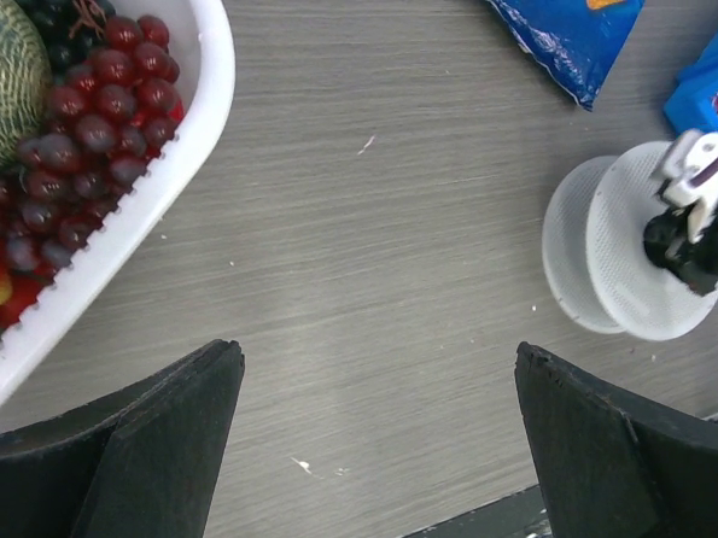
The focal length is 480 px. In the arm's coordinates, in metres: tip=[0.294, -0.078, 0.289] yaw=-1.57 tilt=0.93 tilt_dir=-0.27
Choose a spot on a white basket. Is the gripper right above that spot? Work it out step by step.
White basket: at (199, 29)
Going straight down, the gripper lands at: (269, 314)
Offset right in the image ≈ -0.055 m
Offset up in the image ≈ 0.156 m
Image right, in the arm's axes = (cos(yaw), sin(yaw)) = (cos(-1.57), sin(-1.57)) = (0.001, -1.000)
Image up, in the arm's axes = (-sin(yaw), cos(yaw)) = (1.000, 0.001)
Move = offset right × image right + offset up × image up = -0.055 × (0.001, -1.000) + 0.156 × (1.000, 0.001) = (0.156, 0.055) m
New position = tip + move = (0.294, -0.078) + (0.156, 0.055) = (0.450, -0.023) m
Length of the move = √(0.156² + 0.055²) = 0.165 m
Lined up (within 0.02 m)? 0.165 ≥ 0.02, so no
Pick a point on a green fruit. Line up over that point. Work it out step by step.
Green fruit: at (25, 69)
Going straight down, the gripper lands at: (269, 314)
Offset right in the image ≈ -0.145 m
Offset up in the image ≈ 0.141 m
Image right, in the arm's axes = (cos(yaw), sin(yaw)) = (cos(-1.57), sin(-1.57)) = (0.001, -1.000)
Image up, in the arm's axes = (-sin(yaw), cos(yaw)) = (1.000, 0.001)
Move = offset right × image right + offset up × image up = -0.145 × (0.001, -1.000) + 0.141 × (1.000, 0.001) = (0.141, 0.145) m
New position = tip + move = (0.294, -0.078) + (0.141, 0.145) = (0.435, 0.067) m
Length of the move = √(0.141² + 0.145²) = 0.202 m
Lined up to begin with (within 0.02 m)? 0.202 ≥ 0.02, so no
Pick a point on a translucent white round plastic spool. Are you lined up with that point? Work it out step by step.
Translucent white round plastic spool: at (564, 247)
Going straight down, the gripper lands at: (269, 314)
Offset right in the image ≈ 0.293 m
Offset up in the image ≈ 0.066 m
Image right, in the arm's axes = (cos(yaw), sin(yaw)) = (cos(-1.57), sin(-1.57)) = (0.001, -1.000)
Image up, in the arm's axes = (-sin(yaw), cos(yaw)) = (1.000, 0.001)
Move = offset right × image right + offset up × image up = 0.293 × (0.001, -1.000) + 0.066 × (1.000, 0.001) = (0.066, -0.293) m
New position = tip + move = (0.294, -0.078) + (0.066, -0.293) = (0.360, -0.371) m
Length of the move = √(0.066² + (-0.293)²) = 0.300 m
Lined up (within 0.02 m)? 0.300 ≥ 0.02, so no
